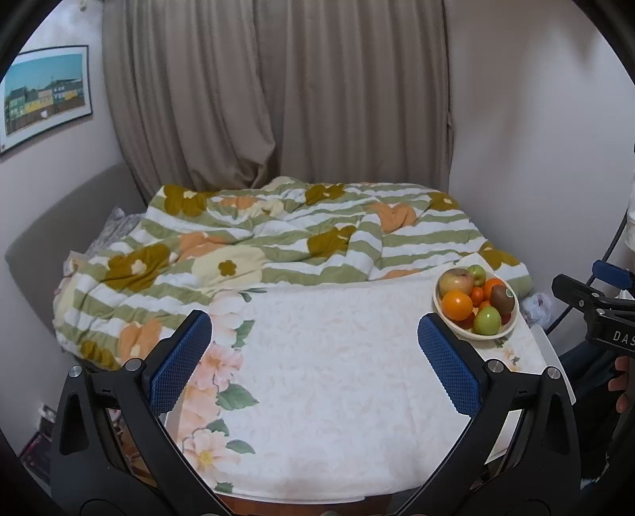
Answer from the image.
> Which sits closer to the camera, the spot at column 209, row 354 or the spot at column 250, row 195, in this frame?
The spot at column 209, row 354
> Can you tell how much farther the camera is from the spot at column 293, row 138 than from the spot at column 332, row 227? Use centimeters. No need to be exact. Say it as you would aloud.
Thirty-five centimetres
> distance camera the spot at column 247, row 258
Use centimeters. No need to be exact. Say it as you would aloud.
Eighty-six centimetres
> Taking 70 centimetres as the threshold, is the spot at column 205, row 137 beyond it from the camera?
Yes
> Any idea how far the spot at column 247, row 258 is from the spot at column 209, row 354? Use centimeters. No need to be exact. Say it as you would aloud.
Fifty-one centimetres
